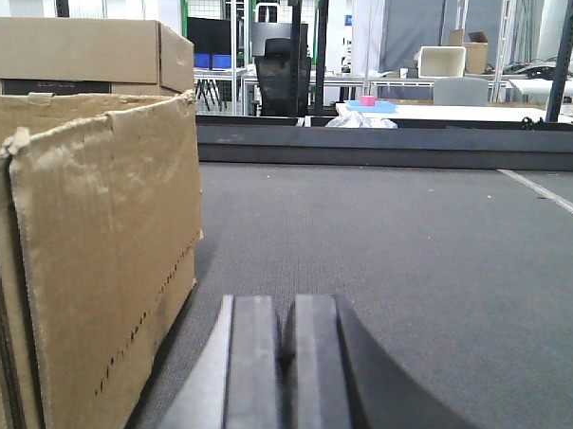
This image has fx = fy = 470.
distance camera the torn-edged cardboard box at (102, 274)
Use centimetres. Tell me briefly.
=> The camera sees the torn-edged cardboard box at (102, 274) at a depth of 24.7 centimetres.
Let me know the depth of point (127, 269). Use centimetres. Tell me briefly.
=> In this image, the depth of point (127, 269) is roughly 28.4 centimetres.
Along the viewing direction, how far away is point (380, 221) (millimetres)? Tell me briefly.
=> The camera is separated from point (380, 221) by 687 millimetres.
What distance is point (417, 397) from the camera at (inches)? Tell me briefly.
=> Point (417, 397) sits 3.0 inches from the camera.
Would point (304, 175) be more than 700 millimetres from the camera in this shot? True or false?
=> True.
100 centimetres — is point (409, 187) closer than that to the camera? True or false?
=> True.
